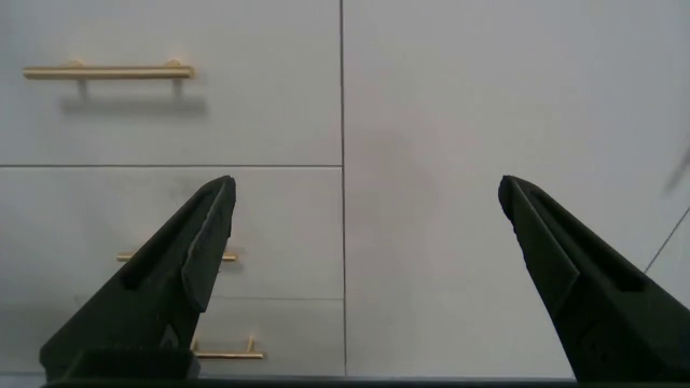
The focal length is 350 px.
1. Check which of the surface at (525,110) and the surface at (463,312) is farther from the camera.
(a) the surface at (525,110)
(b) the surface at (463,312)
(b) the surface at (463,312)
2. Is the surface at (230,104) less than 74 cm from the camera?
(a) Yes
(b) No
(a) Yes
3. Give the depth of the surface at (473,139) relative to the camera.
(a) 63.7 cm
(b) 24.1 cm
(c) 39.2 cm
(c) 39.2 cm
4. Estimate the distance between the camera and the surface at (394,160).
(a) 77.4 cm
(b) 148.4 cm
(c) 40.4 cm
(c) 40.4 cm
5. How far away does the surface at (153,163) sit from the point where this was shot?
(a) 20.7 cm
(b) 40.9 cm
(b) 40.9 cm
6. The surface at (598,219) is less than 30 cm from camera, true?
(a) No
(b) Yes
(a) No
